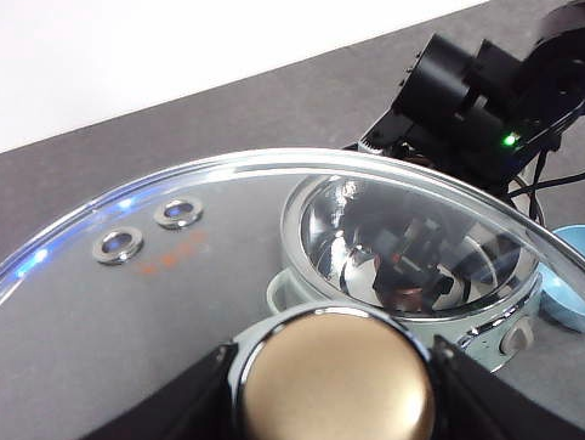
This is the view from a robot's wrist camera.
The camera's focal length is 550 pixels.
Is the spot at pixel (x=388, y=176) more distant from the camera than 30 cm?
no
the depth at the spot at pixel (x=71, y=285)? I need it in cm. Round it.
roughly 19 cm
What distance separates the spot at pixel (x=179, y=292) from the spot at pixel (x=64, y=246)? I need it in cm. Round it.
roughly 4 cm
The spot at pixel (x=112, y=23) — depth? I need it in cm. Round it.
roughly 81 cm
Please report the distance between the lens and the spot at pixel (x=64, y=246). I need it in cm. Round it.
roughly 19 cm
